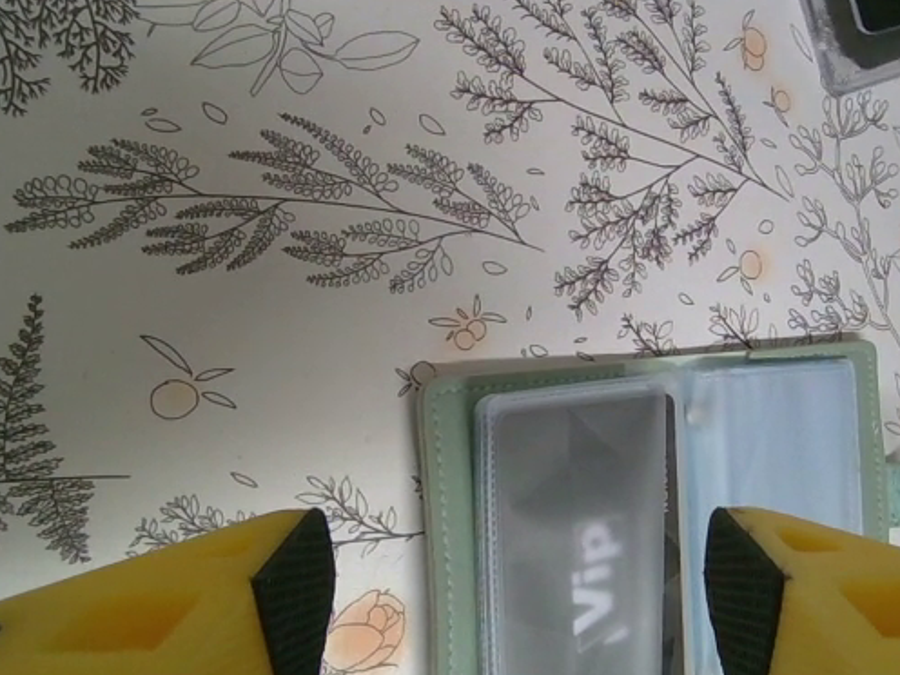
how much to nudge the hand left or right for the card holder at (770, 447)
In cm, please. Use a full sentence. To line the gripper up with the card holder at (770, 447), it needs to move 7.3 centimeters right.
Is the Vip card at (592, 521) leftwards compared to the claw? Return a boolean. False
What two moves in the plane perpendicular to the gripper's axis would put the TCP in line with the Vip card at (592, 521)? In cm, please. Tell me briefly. Shift 1.9 centimeters right and 5.4 centimeters down.
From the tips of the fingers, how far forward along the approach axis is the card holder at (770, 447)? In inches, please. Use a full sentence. Counting only the direction the gripper points, the card holder at (770, 447) is ahead of the jaw tips by 3.6 inches.
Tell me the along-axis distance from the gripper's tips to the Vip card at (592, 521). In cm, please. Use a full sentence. The gripper's remaining advance to be level with the Vip card at (592, 521) is 5.8 centimeters.
